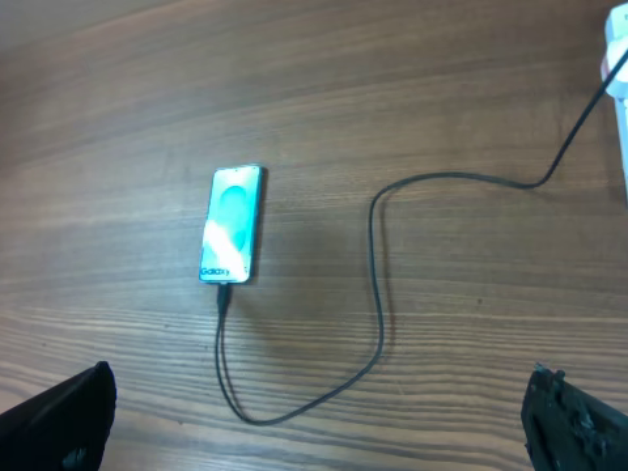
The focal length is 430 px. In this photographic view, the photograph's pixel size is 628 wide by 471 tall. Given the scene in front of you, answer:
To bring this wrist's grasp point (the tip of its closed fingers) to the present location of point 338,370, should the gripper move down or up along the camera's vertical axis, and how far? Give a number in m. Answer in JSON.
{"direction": "down", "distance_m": 0.101}

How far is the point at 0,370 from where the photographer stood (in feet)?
1.927

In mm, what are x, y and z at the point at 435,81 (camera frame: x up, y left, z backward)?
(176, -139, -483)

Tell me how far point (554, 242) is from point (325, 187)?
24.2cm

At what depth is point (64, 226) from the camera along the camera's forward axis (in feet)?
2.066

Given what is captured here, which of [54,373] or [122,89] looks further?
[122,89]

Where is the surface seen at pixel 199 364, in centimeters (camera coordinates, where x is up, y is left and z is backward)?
(-14.6, 12.9, -48.1)

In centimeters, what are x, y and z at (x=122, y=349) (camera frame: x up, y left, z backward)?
(-14.1, 23.6, -52.5)

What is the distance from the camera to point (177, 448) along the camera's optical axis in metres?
0.461

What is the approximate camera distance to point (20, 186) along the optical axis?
2.291ft

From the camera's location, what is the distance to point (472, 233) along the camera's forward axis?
41.7 cm

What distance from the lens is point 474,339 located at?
1.274 ft

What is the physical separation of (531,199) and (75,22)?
81.1cm

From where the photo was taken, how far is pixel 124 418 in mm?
495

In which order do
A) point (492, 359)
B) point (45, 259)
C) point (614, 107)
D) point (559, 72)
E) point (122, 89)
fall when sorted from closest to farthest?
point (492, 359) < point (614, 107) < point (559, 72) < point (45, 259) < point (122, 89)

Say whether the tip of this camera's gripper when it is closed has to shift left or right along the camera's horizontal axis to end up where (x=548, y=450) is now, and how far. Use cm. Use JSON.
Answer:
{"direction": "right", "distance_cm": 4.6}

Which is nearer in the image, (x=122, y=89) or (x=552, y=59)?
(x=552, y=59)

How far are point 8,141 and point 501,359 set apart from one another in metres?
0.846

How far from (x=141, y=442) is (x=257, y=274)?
22.9 cm

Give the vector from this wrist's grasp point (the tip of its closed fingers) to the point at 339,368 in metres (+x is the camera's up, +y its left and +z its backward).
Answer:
(-0.098, -0.025, -0.329)

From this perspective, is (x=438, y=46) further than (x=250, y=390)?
Yes

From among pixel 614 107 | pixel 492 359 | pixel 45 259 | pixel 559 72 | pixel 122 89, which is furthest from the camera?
pixel 122 89

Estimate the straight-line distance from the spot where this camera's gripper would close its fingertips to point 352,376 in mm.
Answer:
341

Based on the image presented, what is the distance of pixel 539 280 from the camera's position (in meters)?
0.383

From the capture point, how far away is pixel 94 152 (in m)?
0.658

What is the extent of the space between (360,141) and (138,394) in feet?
1.291

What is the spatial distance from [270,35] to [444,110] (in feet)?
0.930
